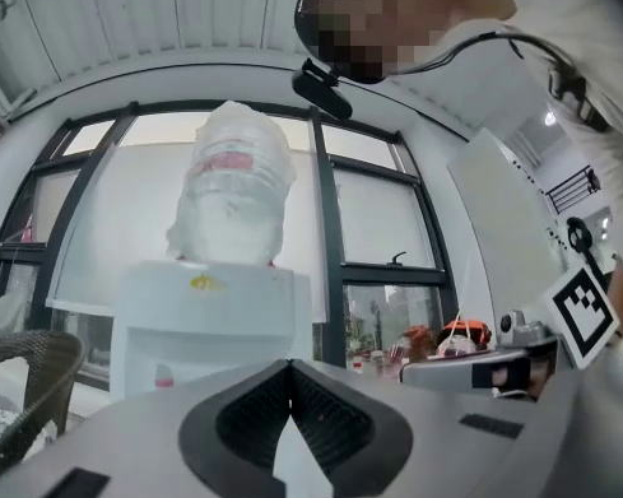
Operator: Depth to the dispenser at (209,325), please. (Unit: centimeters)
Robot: 21.8cm.
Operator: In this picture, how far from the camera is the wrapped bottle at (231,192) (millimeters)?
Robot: 349mm.
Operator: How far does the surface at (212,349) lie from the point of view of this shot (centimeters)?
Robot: 22.8cm.
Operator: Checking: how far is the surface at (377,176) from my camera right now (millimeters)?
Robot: 1427mm.
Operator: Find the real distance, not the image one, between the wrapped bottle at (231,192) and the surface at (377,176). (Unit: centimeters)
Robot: 134.0cm.
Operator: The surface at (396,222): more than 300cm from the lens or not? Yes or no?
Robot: No.
